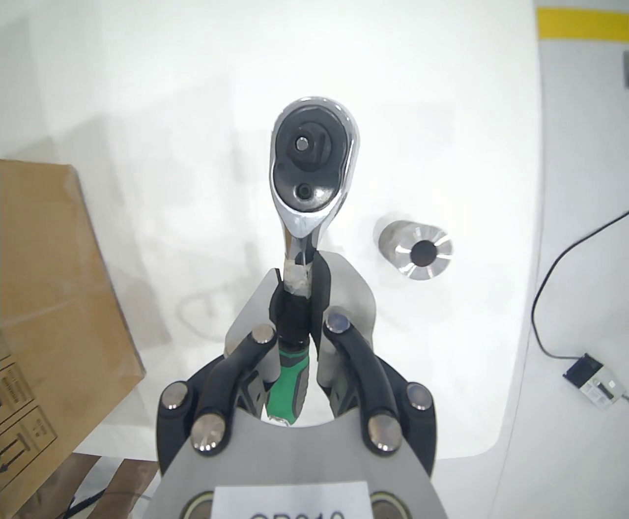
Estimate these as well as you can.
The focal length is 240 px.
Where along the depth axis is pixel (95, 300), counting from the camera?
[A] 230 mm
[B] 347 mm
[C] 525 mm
[A] 230 mm

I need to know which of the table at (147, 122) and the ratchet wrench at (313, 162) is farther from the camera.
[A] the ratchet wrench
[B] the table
[B] the table

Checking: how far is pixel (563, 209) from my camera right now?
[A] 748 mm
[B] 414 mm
[A] 748 mm

